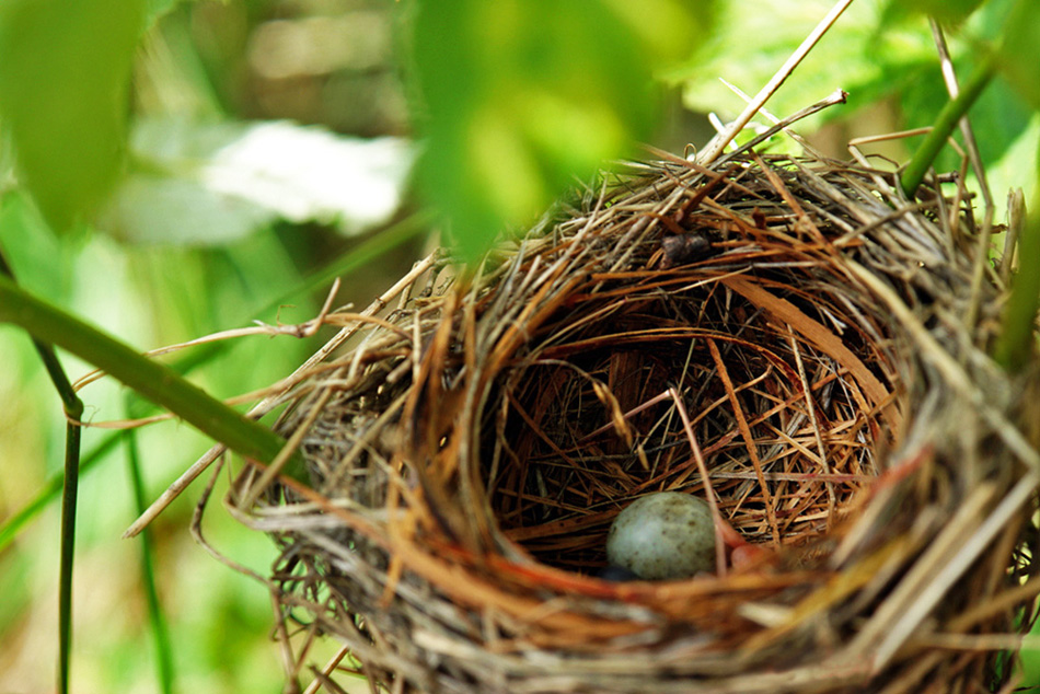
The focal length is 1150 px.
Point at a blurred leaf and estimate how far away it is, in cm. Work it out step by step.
Location: (252, 180)
Opposite edges: (116, 191), (407, 173)
Size in pixels = sqrt((407 - 116)^2 + (191 - 173)^2) = 292 px
Physical size ≈ 7.9 cm
Depth = focal length * physical size / size in pixels = 1150 * 7.9 / 292 = 31.1 cm
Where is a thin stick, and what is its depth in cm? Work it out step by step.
Location: (979, 175)
Opposite edges: (933, 18), (972, 331)
Size in pixels = sqrt((972 - 933)^2 + (331 - 18)^2) = 315 px
Physical size ≈ 5.1 cm
Depth = focal length * physical size / size in pixels = 1150 * 5.1 / 315 = 18.6 cm
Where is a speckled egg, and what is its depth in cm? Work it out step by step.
Location: (663, 536)
Opposite edges: (607, 542), (714, 531)
Size in pixels = sqrt((714 - 607)^2 + (542 - 531)^2) = 108 px
Physical size ≈ 2.0 cm
Depth = focal length * physical size / size in pixels = 1150 * 2.0 / 108 = 21.3 cm
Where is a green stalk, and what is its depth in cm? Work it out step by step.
Location: (149, 569)
Opposite edges: (127, 398), (169, 692)
Size in pixels = sqrt((169 - 127)^2 + (692 - 398)^2) = 297 px
Physical size ≈ 6.0 cm
Depth = focal length * physical size / size in pixels = 1150 * 6.0 / 297 = 23.2 cm
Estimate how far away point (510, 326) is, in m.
0.208
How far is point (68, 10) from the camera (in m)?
0.125
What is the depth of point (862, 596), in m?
0.164
